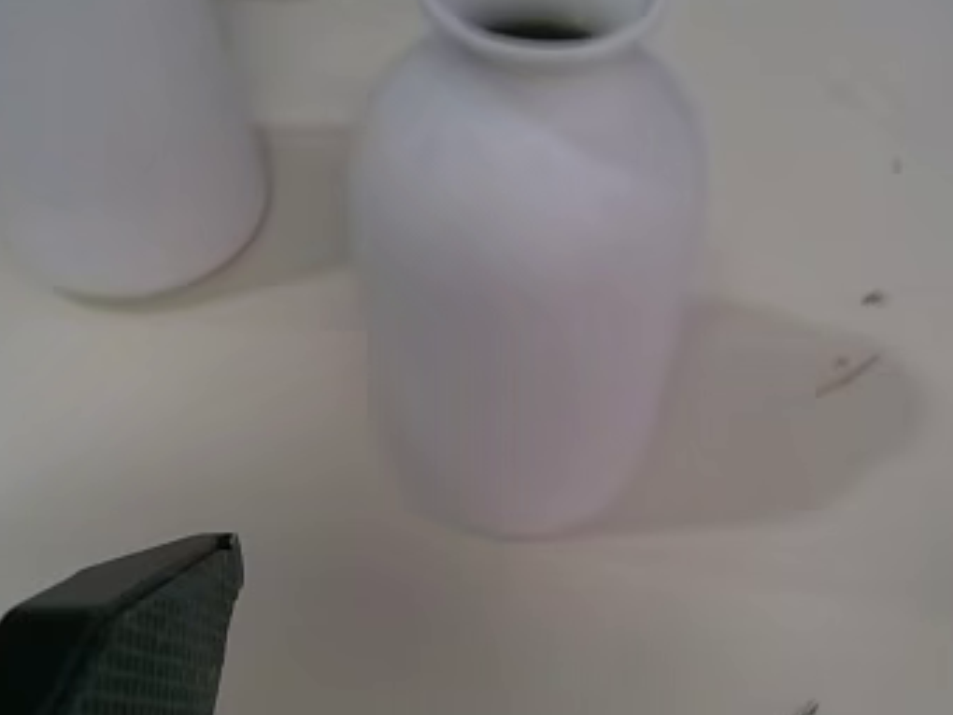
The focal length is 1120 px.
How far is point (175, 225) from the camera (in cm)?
29.7
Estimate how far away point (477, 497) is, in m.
0.27
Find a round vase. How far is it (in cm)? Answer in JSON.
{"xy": [525, 192], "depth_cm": 20.2}
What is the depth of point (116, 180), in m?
0.28
